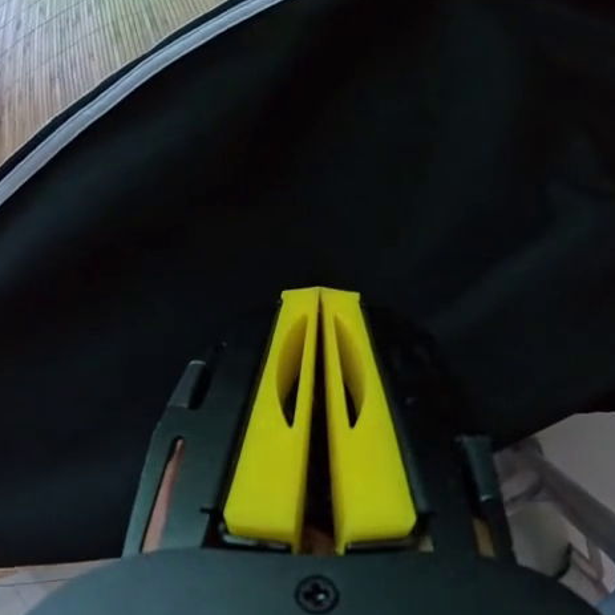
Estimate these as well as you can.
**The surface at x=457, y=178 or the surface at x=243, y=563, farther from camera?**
The surface at x=457, y=178.

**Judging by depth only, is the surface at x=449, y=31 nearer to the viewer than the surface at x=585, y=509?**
Yes.

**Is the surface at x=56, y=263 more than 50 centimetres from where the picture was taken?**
No.

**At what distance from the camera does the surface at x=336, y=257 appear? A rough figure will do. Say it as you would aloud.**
Twenty-three centimetres.

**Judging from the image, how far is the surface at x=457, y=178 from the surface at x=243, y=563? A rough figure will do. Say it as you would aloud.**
Twenty-four centimetres.

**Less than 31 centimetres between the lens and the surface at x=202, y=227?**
Yes.

